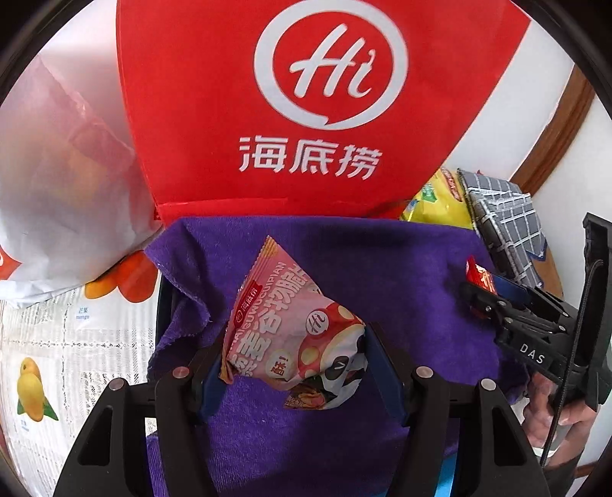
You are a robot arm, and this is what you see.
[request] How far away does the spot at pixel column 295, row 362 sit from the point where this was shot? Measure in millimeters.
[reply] About 93 millimeters
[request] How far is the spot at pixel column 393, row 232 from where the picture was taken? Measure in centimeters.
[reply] About 20.6 centimeters
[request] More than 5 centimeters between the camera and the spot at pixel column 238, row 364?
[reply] Yes
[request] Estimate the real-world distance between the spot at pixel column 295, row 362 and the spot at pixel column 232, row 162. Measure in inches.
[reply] About 4.7 inches
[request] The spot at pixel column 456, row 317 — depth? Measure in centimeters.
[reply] About 20.0 centimeters
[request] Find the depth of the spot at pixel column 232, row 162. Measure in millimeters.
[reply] About 134 millimeters
